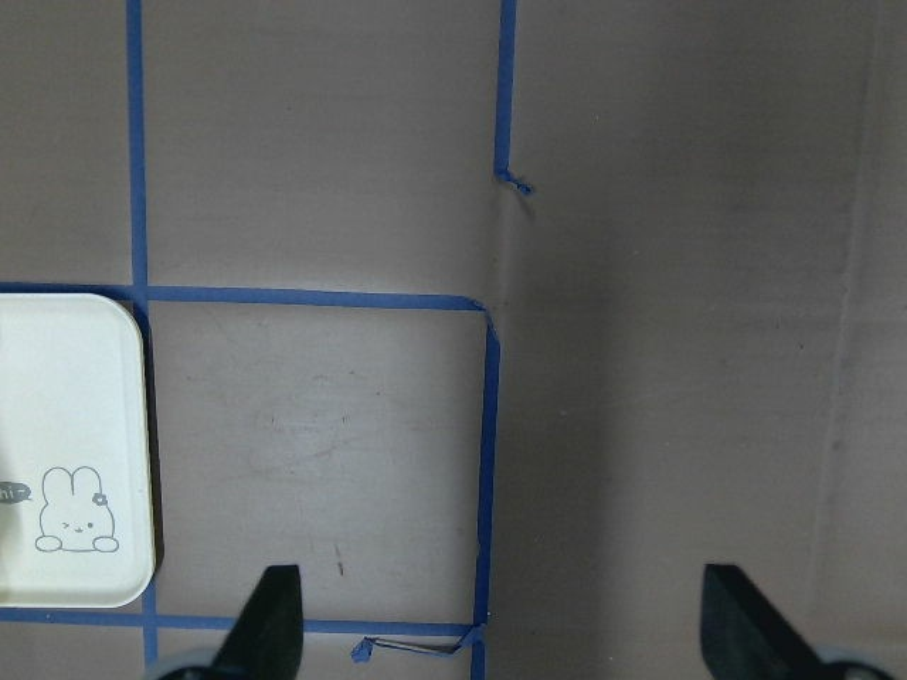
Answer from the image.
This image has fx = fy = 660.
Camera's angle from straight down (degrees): 8
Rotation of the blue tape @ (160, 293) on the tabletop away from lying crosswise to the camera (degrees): 2
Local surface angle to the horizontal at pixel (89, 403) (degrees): 1
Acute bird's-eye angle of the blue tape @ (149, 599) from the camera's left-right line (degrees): 86
